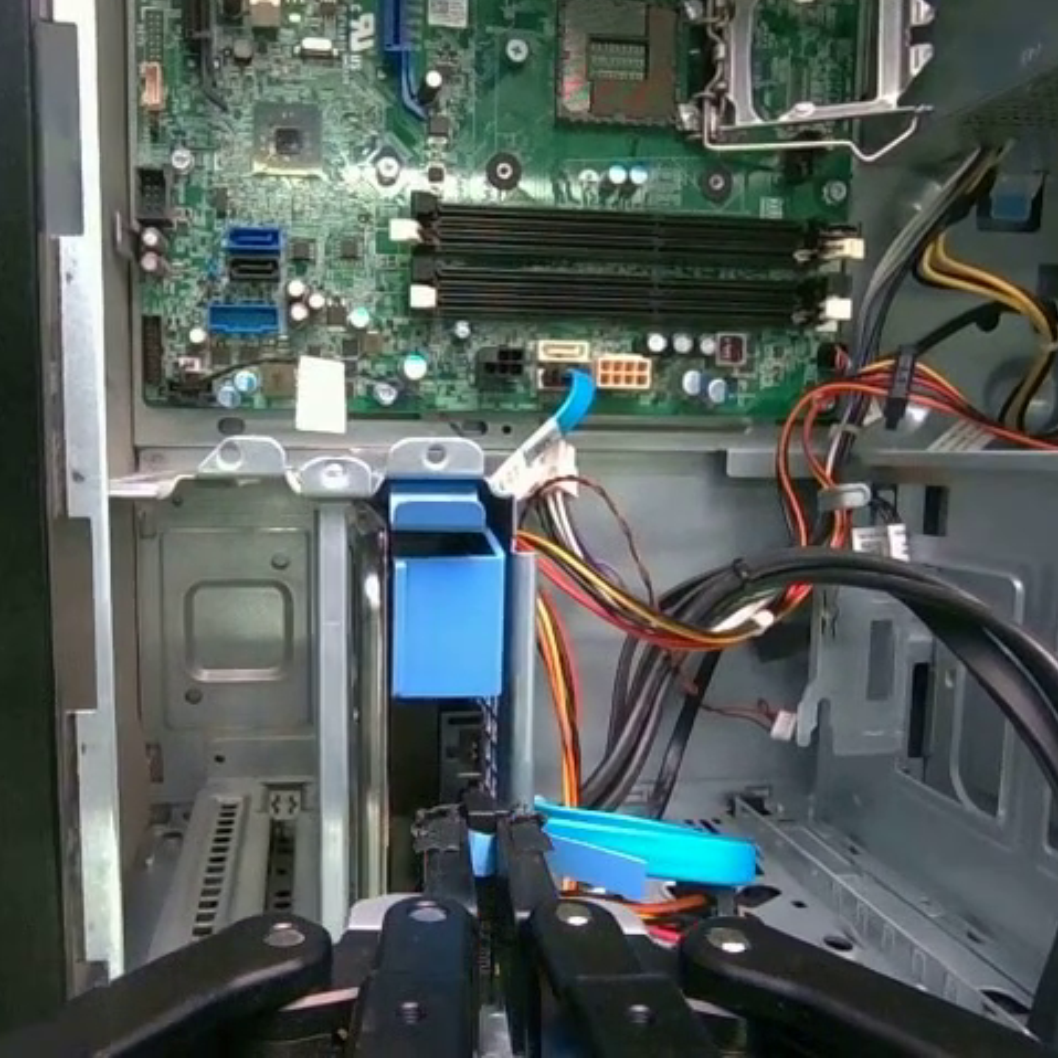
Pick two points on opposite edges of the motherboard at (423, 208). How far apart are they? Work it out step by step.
True size ≈ 24.7 cm
Opposite edges: (133, 208), (847, 208)
Size in pixels = 847 − 133 = 714 px
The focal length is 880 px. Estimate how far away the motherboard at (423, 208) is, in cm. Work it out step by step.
Distance from the camera = focal length × true size ÷ size in pixels = 880 × 24.7 ÷ 714 = 30.4 cm
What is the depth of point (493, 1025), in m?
0.123
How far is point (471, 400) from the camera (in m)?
0.301
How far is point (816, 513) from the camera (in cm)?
32.5
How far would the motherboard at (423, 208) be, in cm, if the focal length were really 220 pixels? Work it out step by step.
Distance from the camera = focal length × true size ÷ size in pixels = 220 × 24.7 ÷ 714 = 7.6 cm
